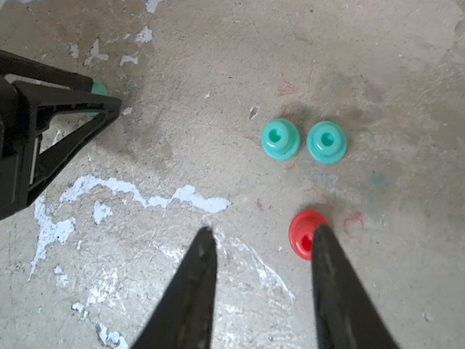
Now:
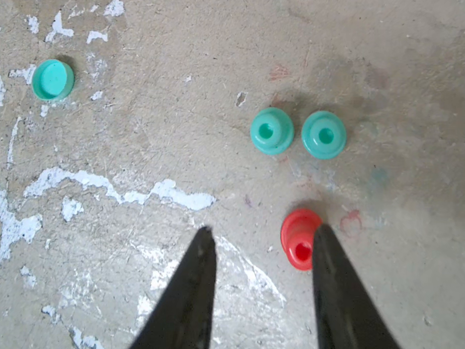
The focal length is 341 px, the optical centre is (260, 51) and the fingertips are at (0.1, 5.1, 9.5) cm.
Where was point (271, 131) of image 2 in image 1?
[280, 138]
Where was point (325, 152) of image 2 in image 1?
[327, 154]
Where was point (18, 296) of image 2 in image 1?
[51, 294]
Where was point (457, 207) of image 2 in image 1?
[450, 209]
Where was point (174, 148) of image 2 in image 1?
[194, 157]
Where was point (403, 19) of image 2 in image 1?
[395, 41]
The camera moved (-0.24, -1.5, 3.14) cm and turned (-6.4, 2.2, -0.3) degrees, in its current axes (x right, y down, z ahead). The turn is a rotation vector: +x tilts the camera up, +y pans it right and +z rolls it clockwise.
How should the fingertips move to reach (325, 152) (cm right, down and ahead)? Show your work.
Same point in image 1: (327, 154)
Lens distortion: small
Corrected for the turn = (327, 154) rotated by (6.4, -2.2, 0.3) degrees = (311, 113)
Parallax in y = 113 - 152 = -39 px
Pixels from centre = 113 - 51 = 62 px
Depth = (focal length · move down - pixels from centre · move ahead) / parallax = (341 · (-1.5) - 62 · 3.14) / (-39) = (-511.5 - 194.68) / (-39) = -706.18 / (-39) = 18.1 cm
Right of the camera ≈ 3.4 cm
Down from the camera ≈ 5.0 cm
From the fingertips = (right, down, depth) - fingertips = (3.4, 5.0, 18.1) - (0.1, 5.1, 9.5) = (3.3, -0.1, 8.6) cm
Between the fingers? no
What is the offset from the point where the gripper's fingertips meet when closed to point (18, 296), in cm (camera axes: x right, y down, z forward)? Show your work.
Same point in image 1: (51, 294)
Lens distortion: small
Corrected for the turn = (51, 294) rotated by (6.4, -2.2, 0.3) degrees = (47, 244)
Parallax in y = 244 - 296 = -52 px
Pixels from centre = 244 - 51 = 193 px
Depth = (focal length · move down - pixels from centre · move ahead) / parallax = (341 · (-1.5) - 193 · 3.14) / (-52) = (-511.5 - 606.02) / (-52) = -1117.52 / (-52) = 21.5 cm
Right of the camera ≈ -15.3 cm
Down from the camera ≈ 14.4 cm
From the fingertips = (right, down, depth) - fingertips = (-15.3, 14.4, 21.5) - (0.1, 5.1, 9.5) = (-15.4, 9.3, 12.0) cm
Between the fingers? no
